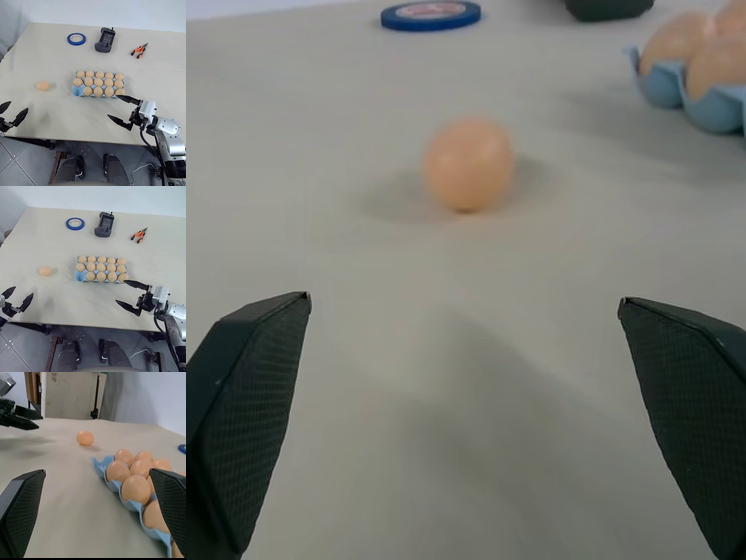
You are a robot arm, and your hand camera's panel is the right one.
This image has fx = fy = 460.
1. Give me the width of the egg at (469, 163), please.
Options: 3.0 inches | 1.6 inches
1.6 inches
